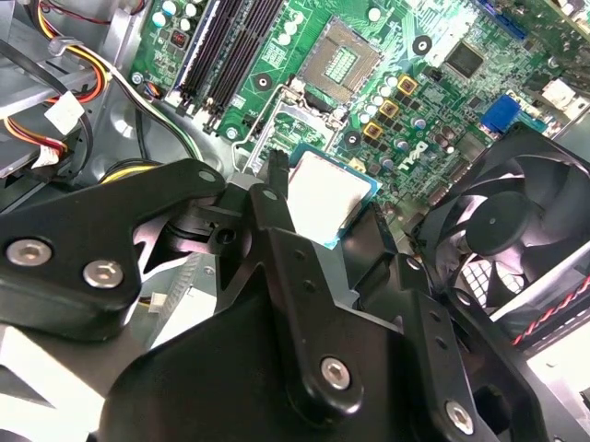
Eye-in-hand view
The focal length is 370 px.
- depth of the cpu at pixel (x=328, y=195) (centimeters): 15
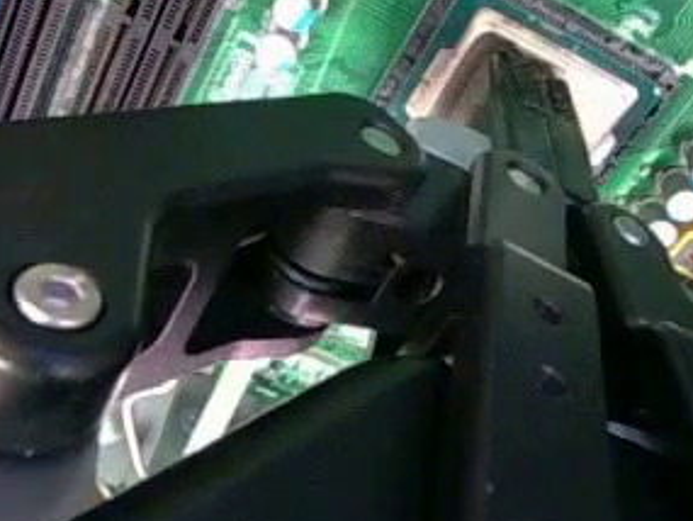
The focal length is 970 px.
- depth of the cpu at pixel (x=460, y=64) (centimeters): 15
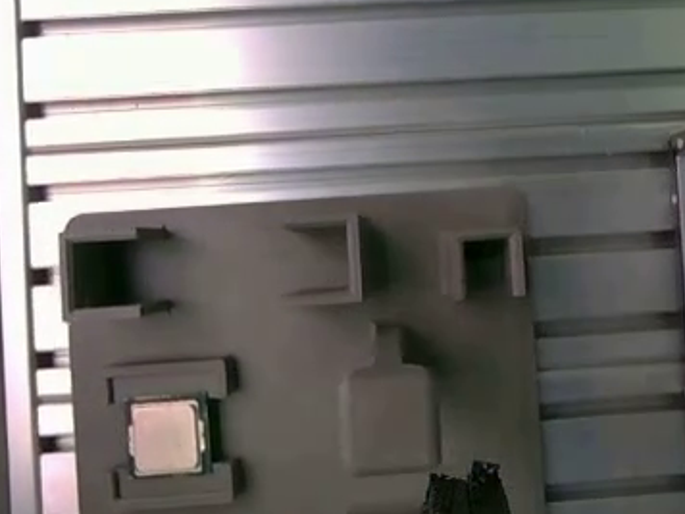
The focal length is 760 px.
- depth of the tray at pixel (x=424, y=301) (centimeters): 36
